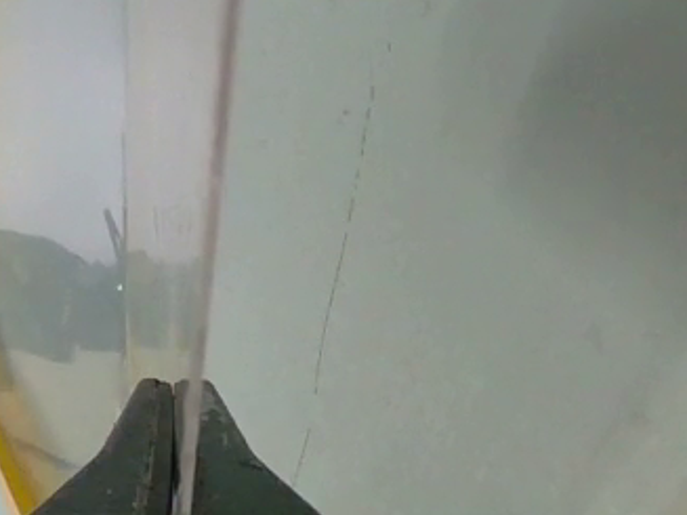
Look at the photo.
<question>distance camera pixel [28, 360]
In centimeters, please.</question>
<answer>about 35.5 centimeters</answer>
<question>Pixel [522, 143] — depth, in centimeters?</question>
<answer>about 14.3 centimeters</answer>
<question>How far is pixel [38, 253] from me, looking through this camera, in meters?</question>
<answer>about 0.326 meters</answer>
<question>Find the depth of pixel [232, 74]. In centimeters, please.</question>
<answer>about 20.3 centimeters</answer>
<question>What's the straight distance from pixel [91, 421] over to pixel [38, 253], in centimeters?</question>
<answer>about 6.8 centimeters</answer>
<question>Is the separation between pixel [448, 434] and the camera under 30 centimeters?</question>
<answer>yes</answer>
